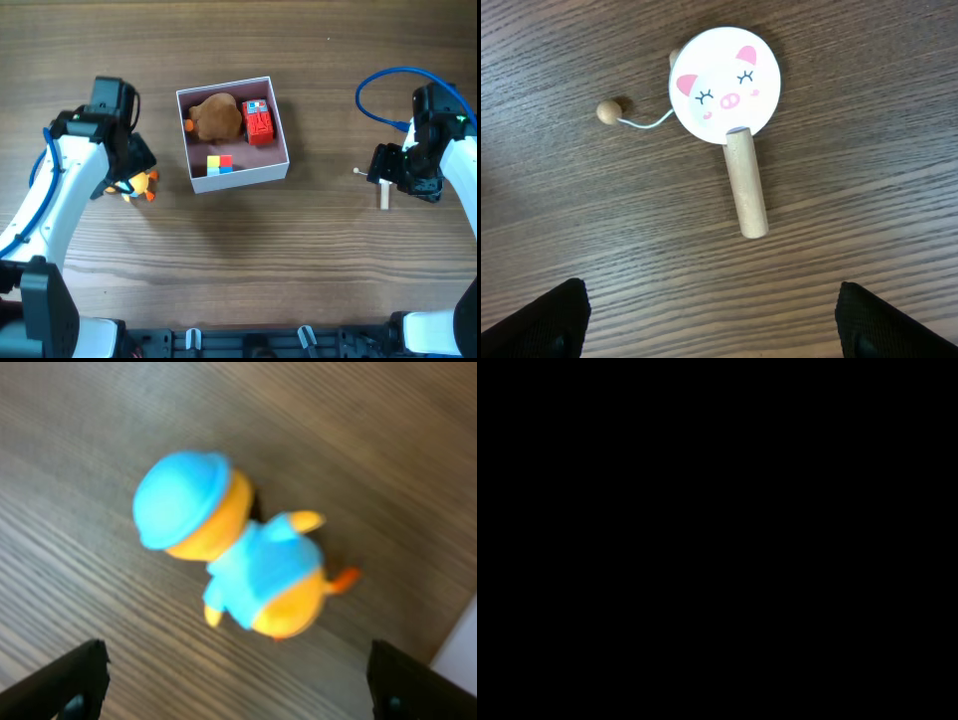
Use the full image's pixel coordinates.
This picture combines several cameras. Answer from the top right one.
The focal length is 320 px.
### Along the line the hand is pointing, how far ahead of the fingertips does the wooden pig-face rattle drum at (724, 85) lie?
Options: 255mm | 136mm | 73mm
73mm

